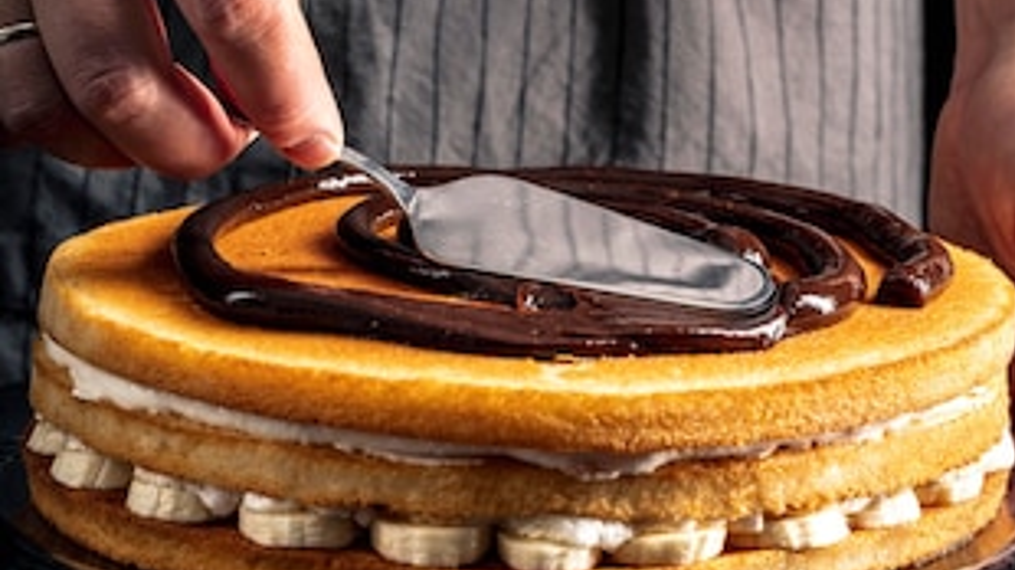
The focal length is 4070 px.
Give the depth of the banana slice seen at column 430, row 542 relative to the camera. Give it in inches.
38.5 inches

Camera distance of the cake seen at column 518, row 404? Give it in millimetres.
965 millimetres

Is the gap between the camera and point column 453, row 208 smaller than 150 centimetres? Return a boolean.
True

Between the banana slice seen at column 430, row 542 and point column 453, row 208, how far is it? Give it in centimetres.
13.9 centimetres

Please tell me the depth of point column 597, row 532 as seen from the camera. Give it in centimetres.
98.3 centimetres

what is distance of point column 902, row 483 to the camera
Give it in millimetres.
1023 millimetres

